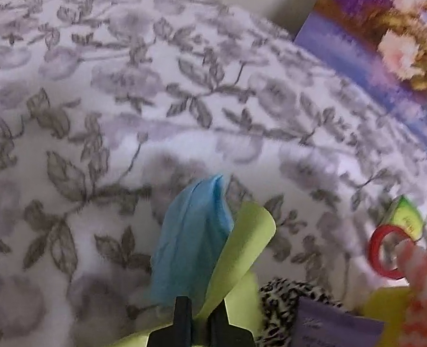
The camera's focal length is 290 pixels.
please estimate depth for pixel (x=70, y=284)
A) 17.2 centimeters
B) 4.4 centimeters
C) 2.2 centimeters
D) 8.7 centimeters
A)
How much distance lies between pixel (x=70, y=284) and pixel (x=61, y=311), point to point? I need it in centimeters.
2.0 centimeters
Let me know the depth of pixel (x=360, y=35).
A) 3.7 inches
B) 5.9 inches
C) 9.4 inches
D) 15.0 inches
D)
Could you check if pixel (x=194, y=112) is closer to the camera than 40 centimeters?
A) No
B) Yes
B)
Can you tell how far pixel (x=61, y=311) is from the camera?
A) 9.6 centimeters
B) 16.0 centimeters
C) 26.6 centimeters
B)
